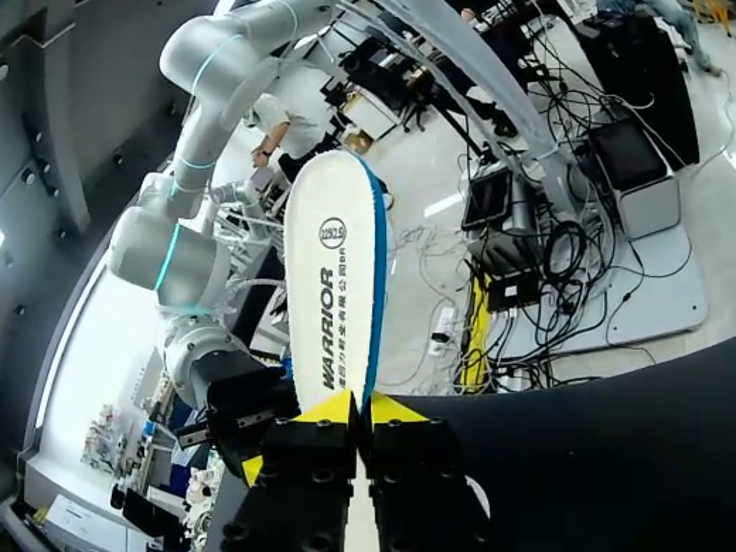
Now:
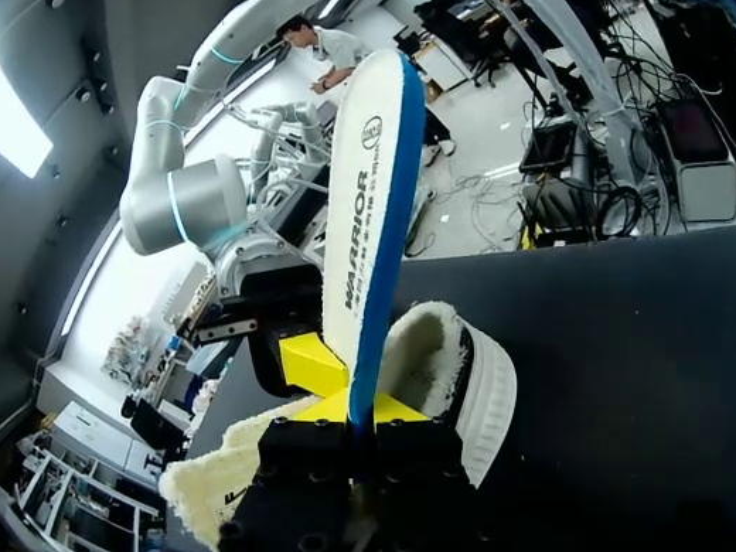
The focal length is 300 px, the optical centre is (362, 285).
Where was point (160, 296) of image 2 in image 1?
[127, 382]
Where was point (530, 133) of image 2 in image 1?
[467, 186]
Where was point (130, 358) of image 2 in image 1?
[108, 447]
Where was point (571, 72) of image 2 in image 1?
[496, 107]
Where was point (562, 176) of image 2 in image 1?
[505, 228]
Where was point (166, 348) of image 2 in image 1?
[142, 434]
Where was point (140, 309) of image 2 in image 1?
[109, 397]
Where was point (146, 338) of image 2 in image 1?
[120, 426]
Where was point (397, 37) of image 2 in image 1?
[323, 89]
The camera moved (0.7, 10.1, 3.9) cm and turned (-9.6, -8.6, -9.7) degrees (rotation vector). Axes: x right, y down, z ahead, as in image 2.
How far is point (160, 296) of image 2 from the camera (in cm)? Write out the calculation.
In image 1: (127, 382)
Lens distortion: too large to triangulate
Estimated depth ≈ 376.9 cm
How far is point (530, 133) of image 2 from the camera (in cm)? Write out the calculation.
In image 1: (467, 186)
Lens distortion: too large to triangulate
Estimated depth ≈ 91.9 cm
